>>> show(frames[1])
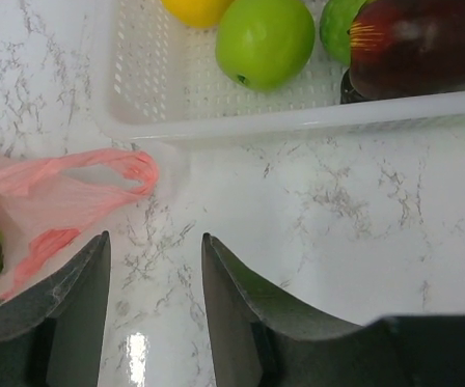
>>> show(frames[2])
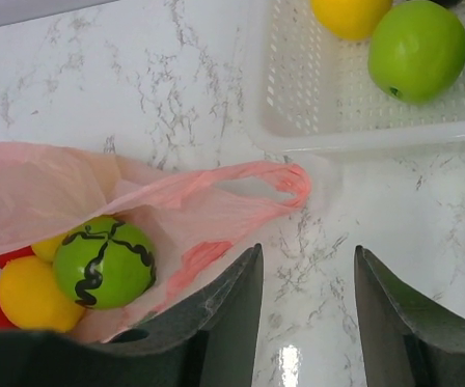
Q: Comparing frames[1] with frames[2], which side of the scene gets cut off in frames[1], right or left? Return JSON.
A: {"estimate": "left"}
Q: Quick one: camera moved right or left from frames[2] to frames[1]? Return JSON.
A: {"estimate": "right"}
